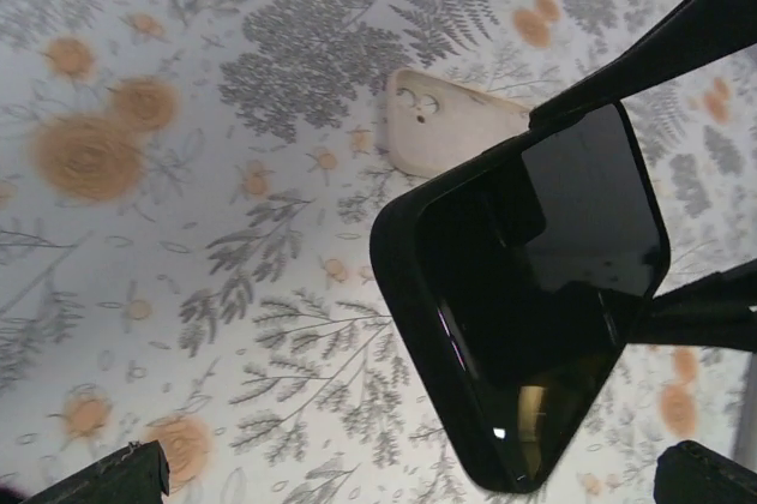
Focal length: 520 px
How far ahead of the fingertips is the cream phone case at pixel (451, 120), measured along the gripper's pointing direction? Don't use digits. Three hundred four millimetres
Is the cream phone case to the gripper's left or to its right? Right
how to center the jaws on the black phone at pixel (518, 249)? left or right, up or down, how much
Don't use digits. Thirty millimetres right / twenty-one millimetres up
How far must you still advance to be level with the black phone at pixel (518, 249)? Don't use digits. Sixty-one millimetres
